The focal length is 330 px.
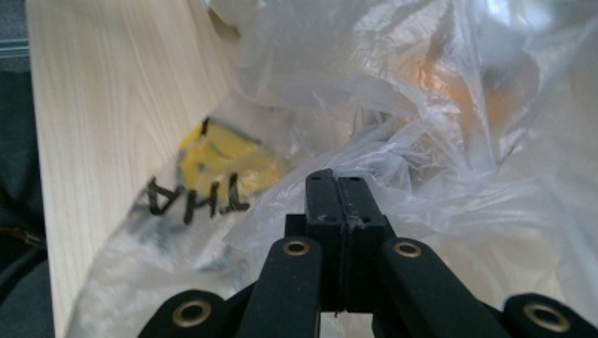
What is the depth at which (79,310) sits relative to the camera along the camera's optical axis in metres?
0.186

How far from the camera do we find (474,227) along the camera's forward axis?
10.13 inches

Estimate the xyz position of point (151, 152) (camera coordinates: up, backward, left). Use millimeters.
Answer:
(12, -245, 112)

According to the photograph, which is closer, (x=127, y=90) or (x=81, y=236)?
(x=81, y=236)

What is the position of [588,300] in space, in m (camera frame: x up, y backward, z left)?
(-0.101, -0.247, -0.223)

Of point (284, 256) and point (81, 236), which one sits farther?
point (81, 236)

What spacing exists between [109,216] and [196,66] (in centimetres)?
15.4

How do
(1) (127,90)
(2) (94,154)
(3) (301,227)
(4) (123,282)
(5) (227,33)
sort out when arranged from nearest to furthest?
(3) (301,227)
(4) (123,282)
(2) (94,154)
(1) (127,90)
(5) (227,33)

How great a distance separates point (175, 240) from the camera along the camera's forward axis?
0.214m

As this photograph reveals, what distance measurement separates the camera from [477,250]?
0.822 ft

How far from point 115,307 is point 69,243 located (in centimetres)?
5.2

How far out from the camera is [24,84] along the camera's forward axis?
33.4 cm

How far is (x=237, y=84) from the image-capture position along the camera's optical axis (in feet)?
0.955

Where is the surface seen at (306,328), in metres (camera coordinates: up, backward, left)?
(-0.025, -0.050, -0.001)

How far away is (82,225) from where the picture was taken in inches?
8.26

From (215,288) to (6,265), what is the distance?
0.226m

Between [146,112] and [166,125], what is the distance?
0.021m

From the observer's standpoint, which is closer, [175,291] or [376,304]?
[376,304]

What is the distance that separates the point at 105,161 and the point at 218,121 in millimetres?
88

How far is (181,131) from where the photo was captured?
0.849 feet

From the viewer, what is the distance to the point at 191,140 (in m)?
0.256

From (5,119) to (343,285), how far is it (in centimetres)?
39.7

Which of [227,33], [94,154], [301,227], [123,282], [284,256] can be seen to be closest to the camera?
[284,256]
